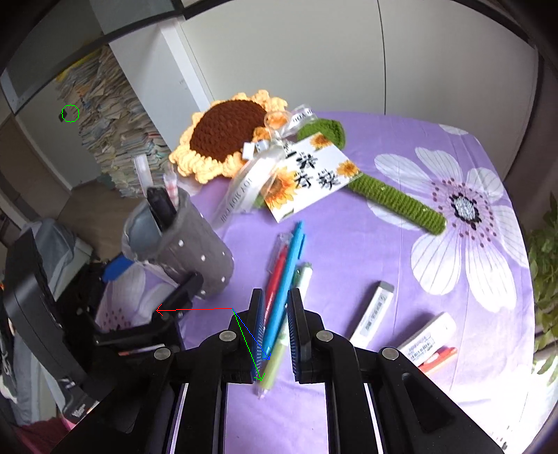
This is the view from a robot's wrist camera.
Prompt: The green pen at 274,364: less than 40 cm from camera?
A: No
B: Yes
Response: B

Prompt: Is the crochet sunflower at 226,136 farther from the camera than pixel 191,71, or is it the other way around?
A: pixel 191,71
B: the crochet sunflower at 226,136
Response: A

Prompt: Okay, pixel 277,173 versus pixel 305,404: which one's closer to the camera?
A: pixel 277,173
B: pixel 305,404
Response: B

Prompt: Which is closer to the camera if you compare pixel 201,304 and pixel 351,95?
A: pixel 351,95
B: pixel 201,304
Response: B

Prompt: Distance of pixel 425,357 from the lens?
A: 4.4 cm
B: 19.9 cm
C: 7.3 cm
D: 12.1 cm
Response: D

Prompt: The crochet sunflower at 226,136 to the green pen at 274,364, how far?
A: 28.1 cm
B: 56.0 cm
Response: A

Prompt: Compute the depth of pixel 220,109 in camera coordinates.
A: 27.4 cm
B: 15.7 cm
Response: A

